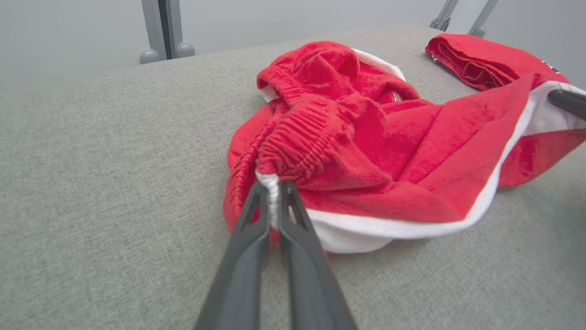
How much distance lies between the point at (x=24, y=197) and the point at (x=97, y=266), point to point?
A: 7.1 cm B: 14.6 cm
A
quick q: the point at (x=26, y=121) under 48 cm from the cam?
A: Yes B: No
A
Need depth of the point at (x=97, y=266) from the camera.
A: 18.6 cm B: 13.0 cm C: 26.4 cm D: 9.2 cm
B
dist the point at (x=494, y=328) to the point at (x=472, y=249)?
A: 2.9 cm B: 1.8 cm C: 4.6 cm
C
